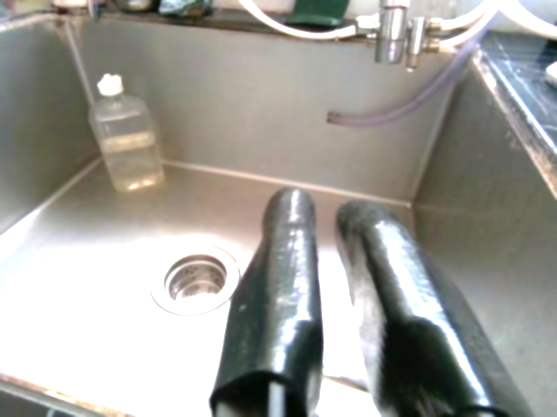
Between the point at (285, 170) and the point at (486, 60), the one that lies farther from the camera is the point at (285, 170).
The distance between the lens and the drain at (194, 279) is four hundred thirty-two millimetres.
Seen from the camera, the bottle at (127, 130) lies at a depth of four hundred seventy-four millimetres.
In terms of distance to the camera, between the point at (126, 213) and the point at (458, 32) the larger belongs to the point at (126, 213).
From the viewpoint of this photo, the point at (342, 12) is four hundred two millimetres away.
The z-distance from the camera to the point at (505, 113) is two hundred fifty-six millimetres.
